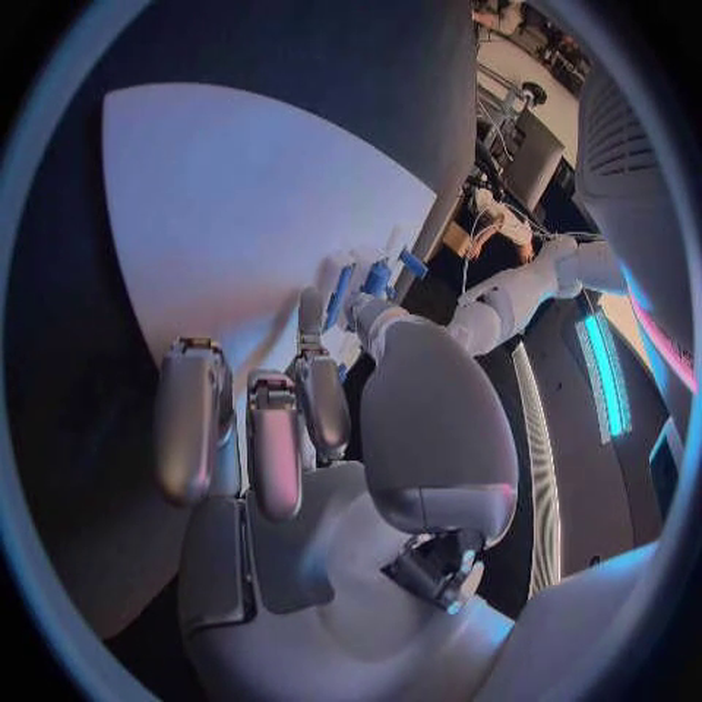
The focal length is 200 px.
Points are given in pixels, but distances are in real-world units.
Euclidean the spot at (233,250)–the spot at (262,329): 0.050m
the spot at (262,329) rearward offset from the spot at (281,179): 0.046m
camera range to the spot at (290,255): 0.097m
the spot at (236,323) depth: 0.091m
